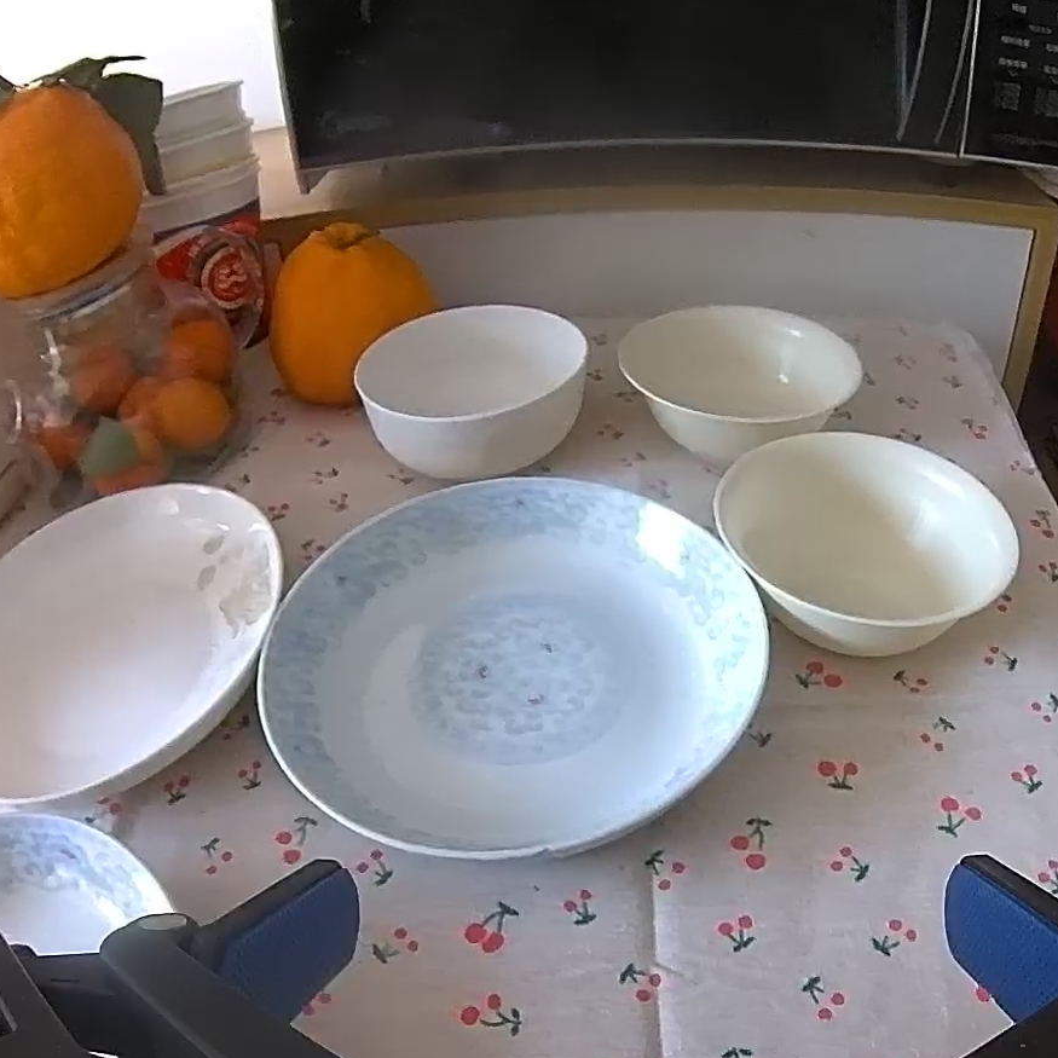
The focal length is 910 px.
Input: If this photo were rotated 180 degrees, would the big orange at [42, 192] end up left of centre? Answer in JSON.
Output: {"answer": "no"}
Input: Which would leave more of the scene visible when the robot holds it up to its camera, the blue patterned plate at [506, 668] or the big orange at [42, 192]? Answer in JSON.
Output: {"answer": "the big orange"}
Input: Would it be a mistake to say the blue patterned plate at [506, 668] is smaller than the big orange at [42, 192]? Answer in JSON.
Output: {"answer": "yes"}
